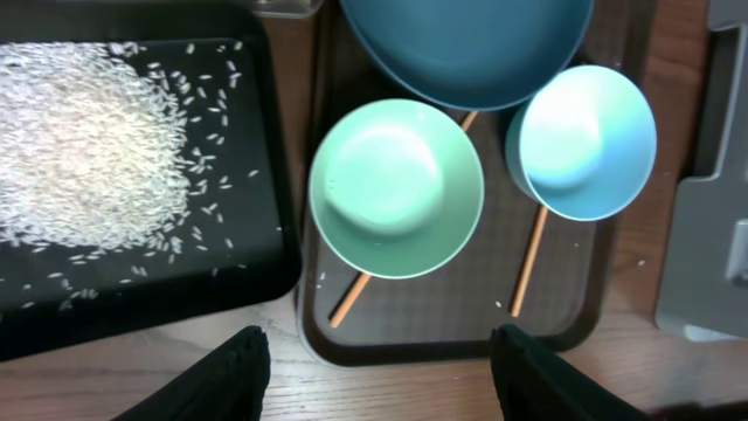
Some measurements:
Q: how far are the fingertips from the mint-green bowl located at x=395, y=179?
[1] 100 cm
[2] 21 cm
[3] 46 cm
[2] 21 cm
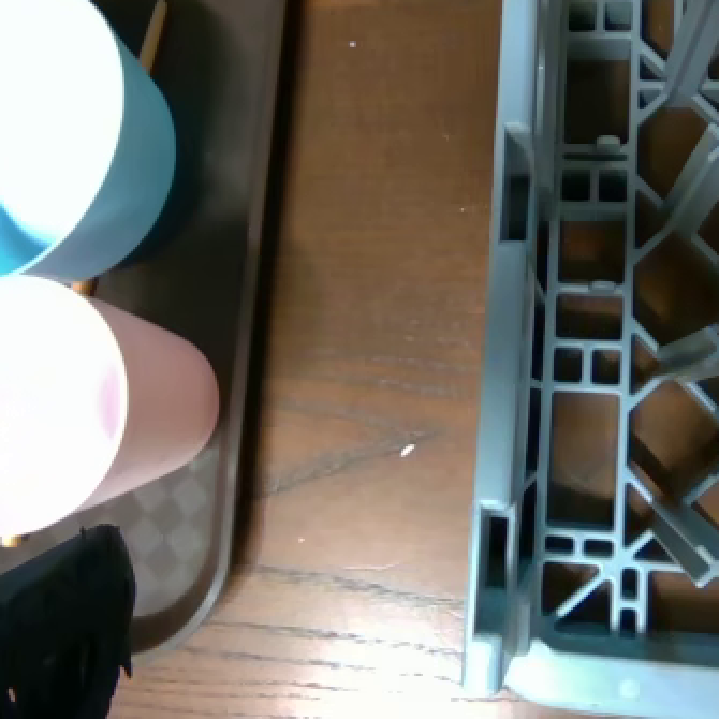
Q: how far are the fingertips from the pinkish-white cup?
[1] 43 cm
[2] 22 cm
[3] 11 cm
[2] 22 cm
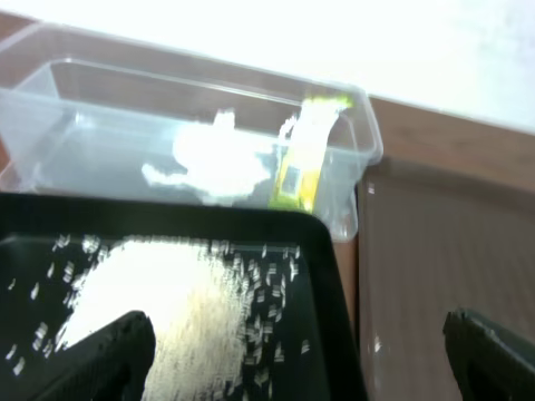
Q: how far are the fingertips from the black tray located at x=0, y=230?
[1] 52 cm
[2] 29 cm
[2] 29 cm
